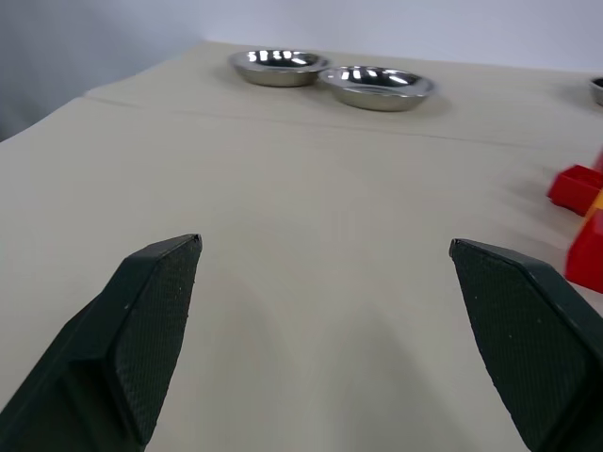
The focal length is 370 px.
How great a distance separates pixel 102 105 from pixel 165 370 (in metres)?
0.408

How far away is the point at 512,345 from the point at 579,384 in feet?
0.051

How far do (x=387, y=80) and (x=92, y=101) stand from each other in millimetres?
358

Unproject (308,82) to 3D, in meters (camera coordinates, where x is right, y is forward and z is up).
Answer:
(0.009, 0.486, 0.190)

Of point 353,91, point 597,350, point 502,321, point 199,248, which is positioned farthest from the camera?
point 353,91

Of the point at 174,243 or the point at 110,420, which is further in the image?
the point at 174,243

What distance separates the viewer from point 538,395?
6.6cm

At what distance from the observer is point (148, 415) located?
6.8 centimetres

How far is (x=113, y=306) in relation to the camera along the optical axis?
63 millimetres

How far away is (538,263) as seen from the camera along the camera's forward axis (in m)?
0.076

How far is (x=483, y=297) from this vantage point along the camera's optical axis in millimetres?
85

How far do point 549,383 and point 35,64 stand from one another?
42.78 inches

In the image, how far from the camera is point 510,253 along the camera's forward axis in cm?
8.2

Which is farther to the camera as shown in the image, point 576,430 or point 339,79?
point 339,79

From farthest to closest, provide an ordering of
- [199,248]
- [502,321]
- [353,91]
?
[353,91], [199,248], [502,321]

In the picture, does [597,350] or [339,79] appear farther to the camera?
[339,79]

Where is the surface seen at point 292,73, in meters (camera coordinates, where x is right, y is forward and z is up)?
(-0.011, 0.464, 0.193)

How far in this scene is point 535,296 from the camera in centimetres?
6.8

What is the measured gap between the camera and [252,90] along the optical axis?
0.471m

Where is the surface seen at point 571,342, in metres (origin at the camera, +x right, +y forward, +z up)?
(0.045, 0.061, -0.019)

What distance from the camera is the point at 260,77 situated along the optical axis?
475mm

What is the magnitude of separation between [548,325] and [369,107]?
38.9 cm
